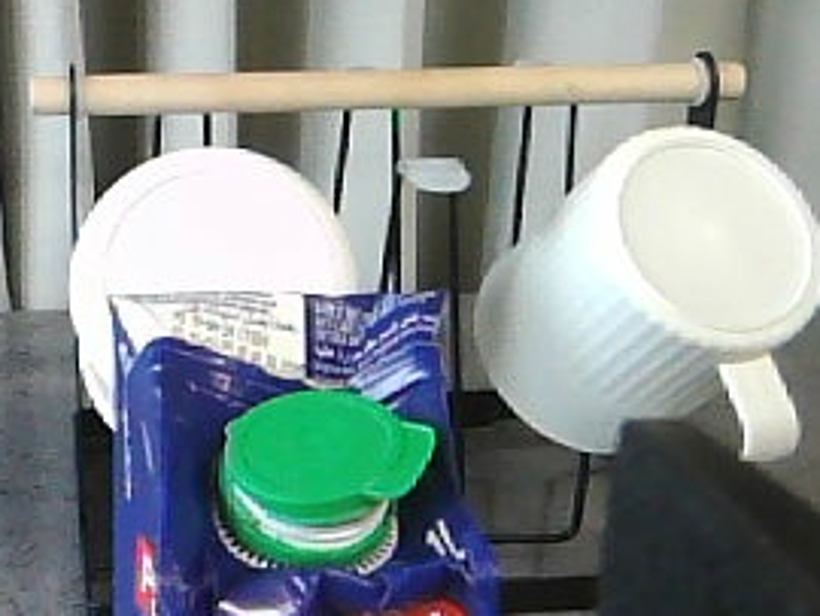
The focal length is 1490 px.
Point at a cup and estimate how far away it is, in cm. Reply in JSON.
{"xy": [675, 265], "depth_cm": 44.0}
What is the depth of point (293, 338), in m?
0.28
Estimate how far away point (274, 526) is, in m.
0.24
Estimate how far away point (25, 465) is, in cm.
59.2
